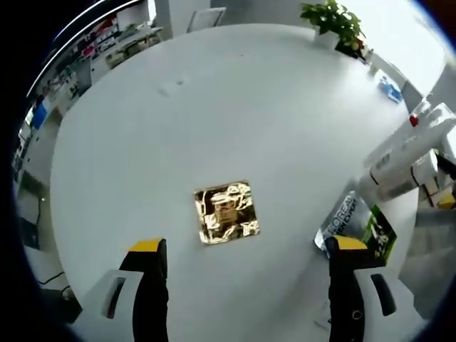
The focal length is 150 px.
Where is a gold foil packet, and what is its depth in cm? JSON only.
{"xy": [225, 209], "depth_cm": 16.1}
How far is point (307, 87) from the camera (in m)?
0.272
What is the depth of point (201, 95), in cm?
23.7
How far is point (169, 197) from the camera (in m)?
0.163
